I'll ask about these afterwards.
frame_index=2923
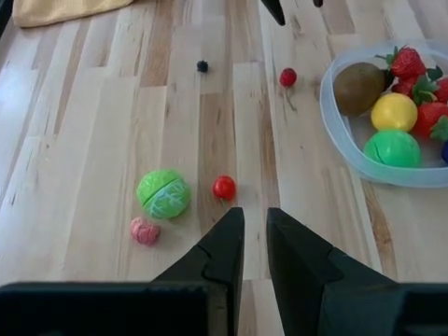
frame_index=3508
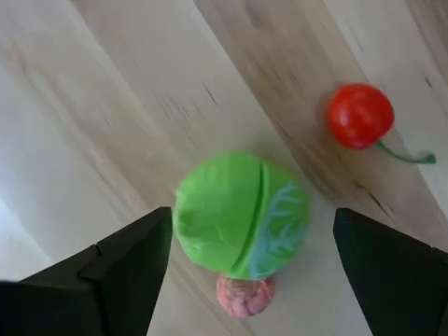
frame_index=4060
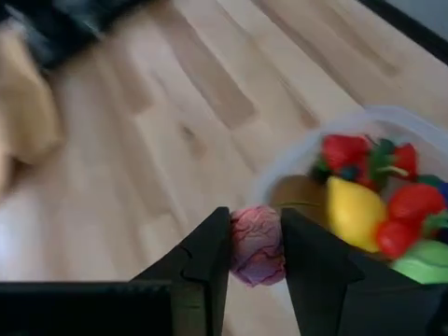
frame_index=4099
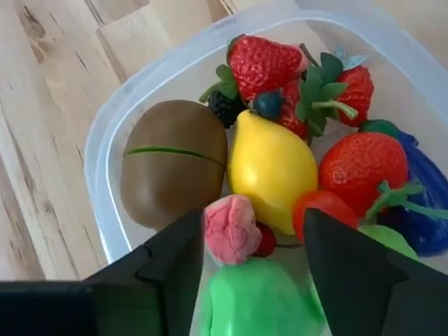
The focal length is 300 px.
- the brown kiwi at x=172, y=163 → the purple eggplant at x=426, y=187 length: 112 millimetres
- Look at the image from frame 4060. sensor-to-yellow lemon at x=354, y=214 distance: 218 millimetres
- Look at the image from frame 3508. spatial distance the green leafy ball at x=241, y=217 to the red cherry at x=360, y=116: 57 millimetres
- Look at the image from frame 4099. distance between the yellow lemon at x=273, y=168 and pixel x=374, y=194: 44 millimetres
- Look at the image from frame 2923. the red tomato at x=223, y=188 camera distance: 301 millimetres
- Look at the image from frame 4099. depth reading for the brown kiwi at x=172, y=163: 130 millimetres
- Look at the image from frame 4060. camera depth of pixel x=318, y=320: 72 millimetres
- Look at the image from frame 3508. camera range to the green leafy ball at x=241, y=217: 101 millimetres
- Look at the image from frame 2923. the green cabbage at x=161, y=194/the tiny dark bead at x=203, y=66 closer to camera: The green cabbage
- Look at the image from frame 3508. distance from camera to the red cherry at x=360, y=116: 109 millimetres
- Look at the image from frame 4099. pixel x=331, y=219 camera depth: 93 millimetres
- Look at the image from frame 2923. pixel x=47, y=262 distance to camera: 299 millimetres
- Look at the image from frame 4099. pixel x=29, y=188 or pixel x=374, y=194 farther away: Pixel x=29, y=188
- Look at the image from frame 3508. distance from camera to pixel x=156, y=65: 128 millimetres
